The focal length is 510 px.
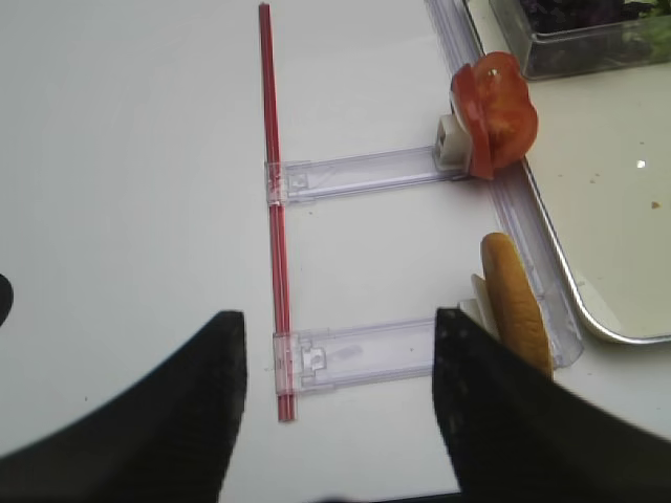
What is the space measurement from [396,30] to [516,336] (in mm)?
334

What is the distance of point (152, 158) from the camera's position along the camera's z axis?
16.78 inches

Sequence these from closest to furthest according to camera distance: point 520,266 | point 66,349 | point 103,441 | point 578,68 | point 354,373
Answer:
point 103,441 → point 520,266 → point 354,373 → point 66,349 → point 578,68

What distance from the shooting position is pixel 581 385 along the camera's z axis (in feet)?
1.015

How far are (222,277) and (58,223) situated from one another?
0.144m

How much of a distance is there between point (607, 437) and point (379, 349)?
0.270 metres

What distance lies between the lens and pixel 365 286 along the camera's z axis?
1.159 feet

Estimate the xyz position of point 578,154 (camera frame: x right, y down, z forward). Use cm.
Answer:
(18.3, -5.5, 39.2)

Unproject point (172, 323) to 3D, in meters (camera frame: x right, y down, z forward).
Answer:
(-0.112, 0.065, 0.351)

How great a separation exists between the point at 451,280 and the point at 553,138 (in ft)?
0.481

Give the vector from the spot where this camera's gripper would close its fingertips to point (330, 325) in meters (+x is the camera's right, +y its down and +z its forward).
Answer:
(-0.005, 0.037, 0.220)

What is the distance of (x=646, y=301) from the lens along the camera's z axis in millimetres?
331

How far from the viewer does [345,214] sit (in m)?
0.383

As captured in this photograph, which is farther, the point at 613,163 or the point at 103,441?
the point at 613,163

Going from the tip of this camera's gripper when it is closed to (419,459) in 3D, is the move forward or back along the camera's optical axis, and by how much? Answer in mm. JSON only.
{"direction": "forward", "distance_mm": 175}

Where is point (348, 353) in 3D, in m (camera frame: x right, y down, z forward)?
(0.007, 0.081, 0.330)

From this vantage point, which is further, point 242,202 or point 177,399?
point 242,202

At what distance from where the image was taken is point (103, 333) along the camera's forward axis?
0.351m

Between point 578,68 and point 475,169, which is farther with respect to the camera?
point 578,68

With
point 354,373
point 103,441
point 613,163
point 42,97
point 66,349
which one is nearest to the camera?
point 103,441

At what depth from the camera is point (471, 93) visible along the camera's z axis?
0.348m

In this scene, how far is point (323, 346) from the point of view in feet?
1.095

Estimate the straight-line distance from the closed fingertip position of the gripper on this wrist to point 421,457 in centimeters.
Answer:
21.0

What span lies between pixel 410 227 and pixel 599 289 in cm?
12.9

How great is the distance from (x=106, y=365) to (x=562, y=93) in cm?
39.9

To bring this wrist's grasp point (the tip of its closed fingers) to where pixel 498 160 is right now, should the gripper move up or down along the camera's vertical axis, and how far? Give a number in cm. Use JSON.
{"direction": "up", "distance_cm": 7.4}

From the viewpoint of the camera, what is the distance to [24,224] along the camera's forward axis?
1.324 feet
